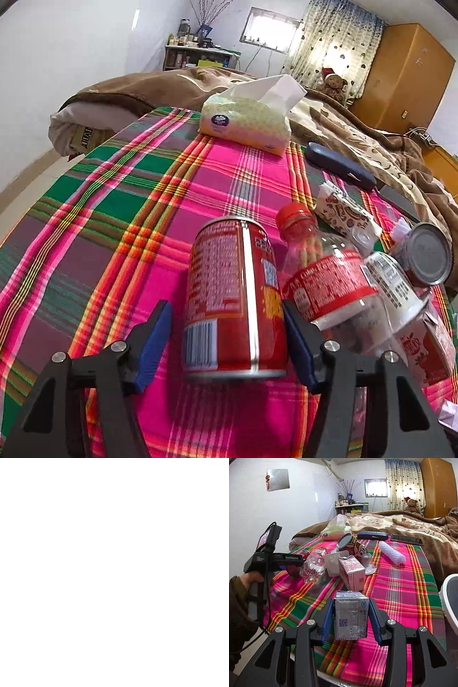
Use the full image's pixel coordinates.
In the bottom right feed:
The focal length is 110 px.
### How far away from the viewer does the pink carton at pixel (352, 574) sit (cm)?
Roughly 19.8 cm.

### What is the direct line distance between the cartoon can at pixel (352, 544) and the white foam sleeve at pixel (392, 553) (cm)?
About 12.4 cm apart.

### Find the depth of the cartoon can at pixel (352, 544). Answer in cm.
About 25.2 cm from the camera.

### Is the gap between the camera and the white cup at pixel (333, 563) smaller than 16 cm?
no

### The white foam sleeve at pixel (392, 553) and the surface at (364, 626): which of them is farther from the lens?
The farther one is the white foam sleeve at pixel (392, 553).

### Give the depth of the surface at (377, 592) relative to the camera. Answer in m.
Looks like 0.213 m.

